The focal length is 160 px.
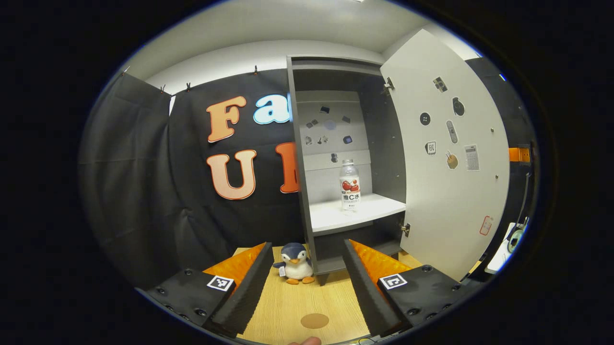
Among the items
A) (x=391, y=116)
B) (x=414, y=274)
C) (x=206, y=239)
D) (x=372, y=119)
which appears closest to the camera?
(x=414, y=274)

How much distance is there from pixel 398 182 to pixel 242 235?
39.31 inches

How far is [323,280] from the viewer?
508mm

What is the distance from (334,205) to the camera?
0.653 m

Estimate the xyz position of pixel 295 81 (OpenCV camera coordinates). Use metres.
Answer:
(-0.062, -0.447, 0.539)

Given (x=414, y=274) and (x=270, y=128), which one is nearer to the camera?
(x=414, y=274)

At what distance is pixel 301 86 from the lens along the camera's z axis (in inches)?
24.30

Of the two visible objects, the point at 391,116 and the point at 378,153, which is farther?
the point at 378,153

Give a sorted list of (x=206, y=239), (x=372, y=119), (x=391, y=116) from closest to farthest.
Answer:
(x=391, y=116)
(x=372, y=119)
(x=206, y=239)

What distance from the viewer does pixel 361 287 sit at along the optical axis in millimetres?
75

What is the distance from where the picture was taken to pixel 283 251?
0.527 m

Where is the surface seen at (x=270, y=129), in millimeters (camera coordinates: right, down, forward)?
(-239, -311, 879)

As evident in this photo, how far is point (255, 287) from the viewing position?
80 mm

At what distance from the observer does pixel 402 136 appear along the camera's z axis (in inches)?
18.52

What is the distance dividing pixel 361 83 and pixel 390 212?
65.3cm

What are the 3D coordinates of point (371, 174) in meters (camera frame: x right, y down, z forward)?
(0.316, -0.003, 0.763)

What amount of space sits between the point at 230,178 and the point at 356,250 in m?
0.904

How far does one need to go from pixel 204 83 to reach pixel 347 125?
3.554ft

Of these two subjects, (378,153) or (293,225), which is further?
(293,225)

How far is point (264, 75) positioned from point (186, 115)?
62.9 centimetres

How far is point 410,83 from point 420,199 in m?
0.441

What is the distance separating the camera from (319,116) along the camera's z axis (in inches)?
28.20

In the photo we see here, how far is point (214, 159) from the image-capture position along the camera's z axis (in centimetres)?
82.6
